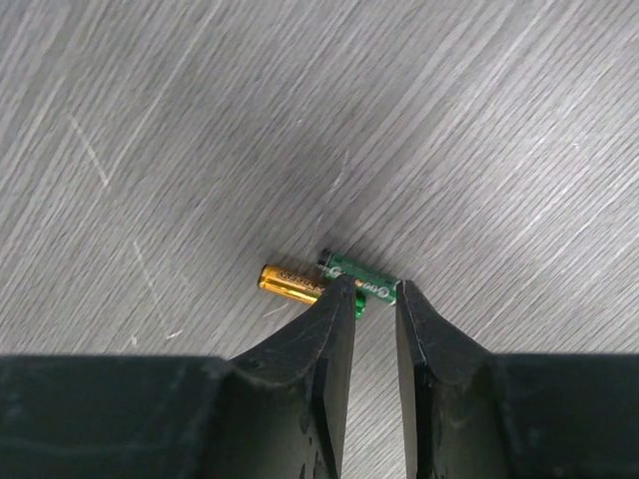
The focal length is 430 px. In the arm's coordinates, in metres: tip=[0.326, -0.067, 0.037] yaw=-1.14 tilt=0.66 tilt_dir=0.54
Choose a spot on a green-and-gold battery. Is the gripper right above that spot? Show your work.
Green-and-gold battery: pixel (375, 283)
Spot straight below the gripper: (379, 270)
Error right in the image ~ -0.001 m
Error up in the image ~ -0.005 m
Image right, in the arm's axes = (cos(yaw), sin(yaw)) = (cos(-1.14), sin(-1.14)) = (0.418, -0.909)
Image up, in the arm's axes = (-sin(yaw), cos(yaw)) = (0.909, 0.418)
Move = error right * image right + error up * image up = -0.001 * (0.418, -0.909) + (-0.005) * (0.909, 0.418) = (-0.005, -0.001) m
Target = tip + move = (0.326, -0.067) + (-0.005, -0.001) = (0.321, -0.068) m
Length of the move = sqrt((-0.005)**2 + (-0.001)**2) = 0.005 m
Lined up (within 0.02 m)? 0.005 < 0.02, so yes
